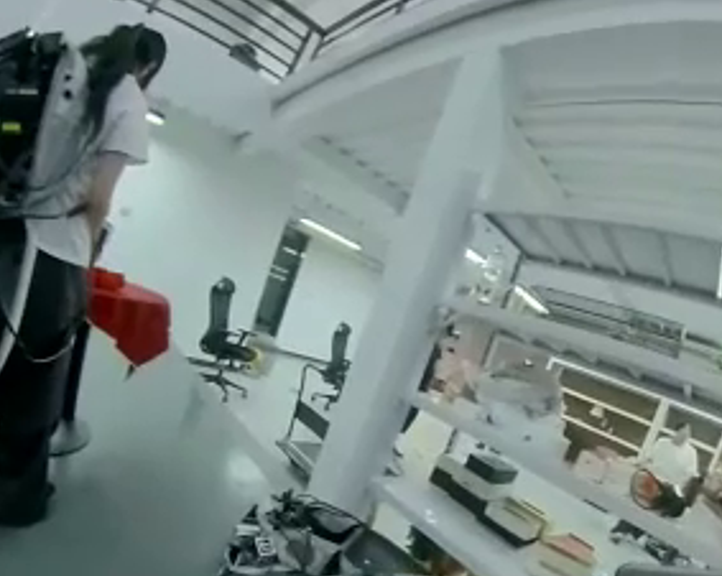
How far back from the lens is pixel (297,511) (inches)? 51.9 in
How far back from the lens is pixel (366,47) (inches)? 97.3 in
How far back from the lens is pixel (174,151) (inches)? 171.1 in
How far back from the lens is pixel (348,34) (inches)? 140.9 in
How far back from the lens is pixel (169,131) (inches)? 168.6 in
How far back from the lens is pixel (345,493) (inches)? 58.7 in
